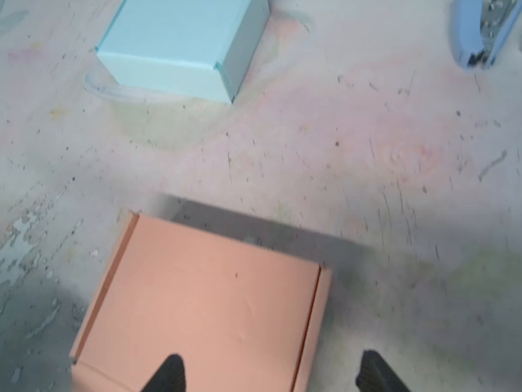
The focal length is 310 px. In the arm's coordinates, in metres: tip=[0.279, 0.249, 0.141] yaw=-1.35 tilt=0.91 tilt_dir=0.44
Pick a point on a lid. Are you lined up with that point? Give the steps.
Lid: at (201, 318)
Going straight down, the gripper lands at: (305, 353)
Error right in the picture: about -0.064 m
Error up in the picture: about 0.019 m
Picture right, in the arm's axes = (cos(yaw), sin(yaw)) = (cos(-1.35), sin(-1.35)) = (0.219, -0.976)
Picture up, in the arm's axes = (-sin(yaw), cos(yaw)) = (0.976, 0.219)
Move = error right * picture right + error up * picture up = -0.064 * (0.219, -0.976) + 0.019 * (0.976, 0.219) = (0.005, 0.067) m
New position = tip + move = (0.279, 0.249) + (0.005, 0.067) = (0.284, 0.316) m
Length of the move = sqrt(0.005^2 + 0.067^2) = 0.067 m
Lined up (within 0.02 m)? 0.067 >= 0.02, so no
